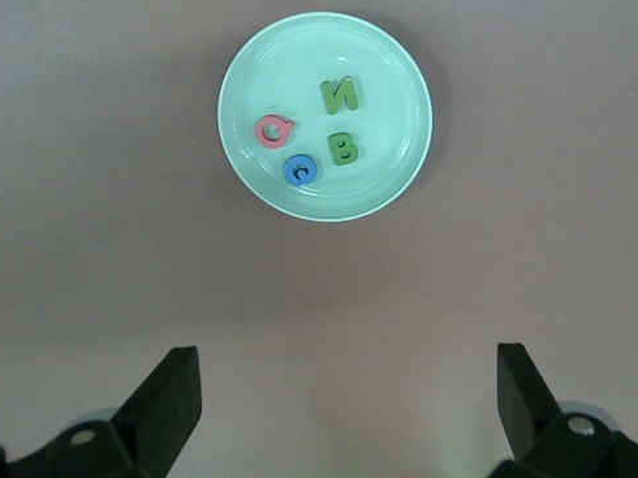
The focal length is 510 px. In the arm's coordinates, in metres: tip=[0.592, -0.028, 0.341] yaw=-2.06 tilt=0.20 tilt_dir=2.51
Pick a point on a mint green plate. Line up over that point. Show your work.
Mint green plate: at (380, 121)
Going straight down, the gripper lands at: (377, 123)
Error right in the picture ≈ 0.003 m
Error up in the picture ≈ 0.001 m
Picture right, in the arm's axes = (cos(yaw), sin(yaw)) = (cos(-2.06), sin(-2.06)) = (-0.470, -0.883)
Picture up, in the arm's axes = (-sin(yaw), cos(yaw)) = (0.883, -0.470)
Move = error right · picture right + error up · picture up = 0.003 · (-0.470, -0.883) + 0.001 · (0.883, -0.470) = (-0.001, -0.003) m
Target = tip + move = (0.592, -0.028) + (-0.001, -0.003) = (0.591, -0.031) m
Length of the move = √((-0.001)² + (-0.003)²) = 0.003 m
Already lined up (within 0.02 m)? 0.003 < 0.02, so yes
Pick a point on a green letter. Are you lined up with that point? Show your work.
Green letter: at (345, 93)
Going straight down, the gripper lands at: (377, 123)
Error right in the picture ≈ -0.029 m
Error up in the picture ≈ 0.030 m
Picture right, in the arm's axes = (cos(yaw), sin(yaw)) = (cos(-2.06), sin(-2.06)) = (-0.470, -0.883)
Picture up, in the arm's axes = (-sin(yaw), cos(yaw)) = (0.883, -0.470)
Move = error right · picture right + error up · picture up = -0.029 · (-0.470, -0.883) + 0.030 · (0.883, -0.470) = (0.040, 0.012) m
Target = tip + move = (0.592, -0.028) + (0.040, 0.012) = (0.632, -0.016) m
Length of the move = √(0.040² + 0.012²) = 0.042 m
Lined up (within 0.02 m)? 0.042 ≥ 0.02, so no
